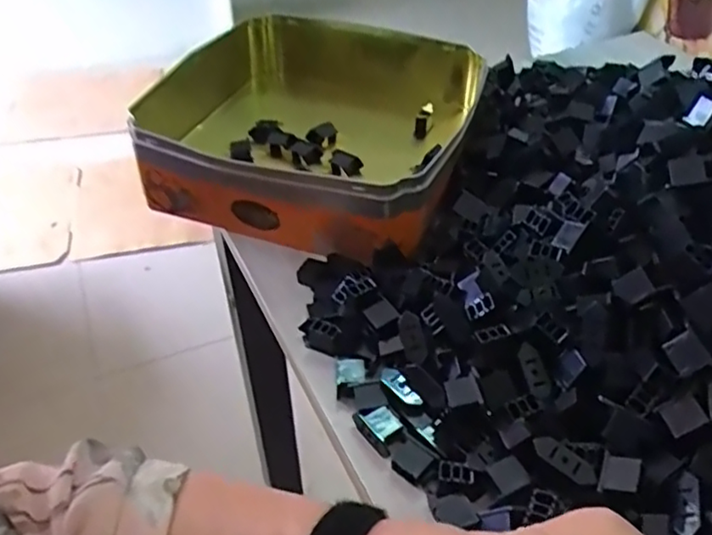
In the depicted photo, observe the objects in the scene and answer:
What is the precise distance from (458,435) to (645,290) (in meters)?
0.13

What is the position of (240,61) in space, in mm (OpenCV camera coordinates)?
(-103, -184, 568)

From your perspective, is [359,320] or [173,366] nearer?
[359,320]

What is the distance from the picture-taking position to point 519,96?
1.793 ft

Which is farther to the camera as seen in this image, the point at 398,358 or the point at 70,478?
the point at 398,358

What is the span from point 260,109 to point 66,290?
1290 mm

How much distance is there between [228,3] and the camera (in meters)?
1.55

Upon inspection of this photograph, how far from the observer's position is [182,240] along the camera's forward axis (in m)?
1.64

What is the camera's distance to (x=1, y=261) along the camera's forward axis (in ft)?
5.43

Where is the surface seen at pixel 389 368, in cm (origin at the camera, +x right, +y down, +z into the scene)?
(2.0, 6.1, 38.1)

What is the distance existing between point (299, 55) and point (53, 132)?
1906mm

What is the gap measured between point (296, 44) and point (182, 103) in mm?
143

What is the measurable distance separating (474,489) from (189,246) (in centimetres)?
143.6

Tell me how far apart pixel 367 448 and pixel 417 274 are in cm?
11.0

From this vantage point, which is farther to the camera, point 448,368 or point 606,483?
point 448,368

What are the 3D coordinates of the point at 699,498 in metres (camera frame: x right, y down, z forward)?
(0.159, 0.107, 0.291)

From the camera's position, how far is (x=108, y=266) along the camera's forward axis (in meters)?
1.64

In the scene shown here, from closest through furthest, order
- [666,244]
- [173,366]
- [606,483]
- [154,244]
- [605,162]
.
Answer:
[606,483] < [666,244] < [605,162] < [173,366] < [154,244]

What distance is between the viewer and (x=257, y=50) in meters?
0.58

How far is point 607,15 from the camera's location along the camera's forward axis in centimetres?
175.6

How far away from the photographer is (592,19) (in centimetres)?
174.5

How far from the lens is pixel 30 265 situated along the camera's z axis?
66.33 inches

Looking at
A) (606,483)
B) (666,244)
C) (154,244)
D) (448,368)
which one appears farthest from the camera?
(154,244)
